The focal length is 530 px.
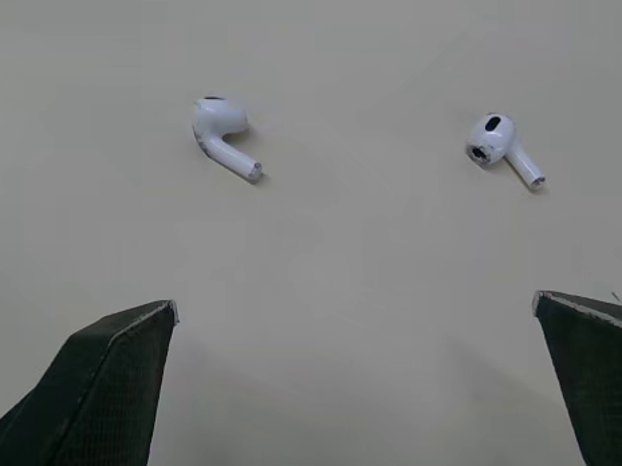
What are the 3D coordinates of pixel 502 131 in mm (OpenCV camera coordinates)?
(65, -35, 181)

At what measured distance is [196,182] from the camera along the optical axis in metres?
0.169

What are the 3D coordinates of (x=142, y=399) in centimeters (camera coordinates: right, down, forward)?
(-2.7, 2.7, 8.3)

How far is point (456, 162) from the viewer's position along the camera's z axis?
188 millimetres

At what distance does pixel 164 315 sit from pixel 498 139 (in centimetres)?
13.2

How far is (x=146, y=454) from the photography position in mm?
85

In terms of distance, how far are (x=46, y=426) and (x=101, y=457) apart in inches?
0.40

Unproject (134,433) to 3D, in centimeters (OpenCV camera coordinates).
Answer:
(-2.7, 3.0, 7.8)

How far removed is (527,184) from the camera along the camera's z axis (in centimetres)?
18.4

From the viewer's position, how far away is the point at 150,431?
0.088m

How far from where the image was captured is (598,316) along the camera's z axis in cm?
8.0

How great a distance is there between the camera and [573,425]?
8.8 centimetres

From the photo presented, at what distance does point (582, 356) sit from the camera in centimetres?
8.5

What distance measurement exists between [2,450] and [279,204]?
11.9 centimetres

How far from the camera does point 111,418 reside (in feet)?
0.228
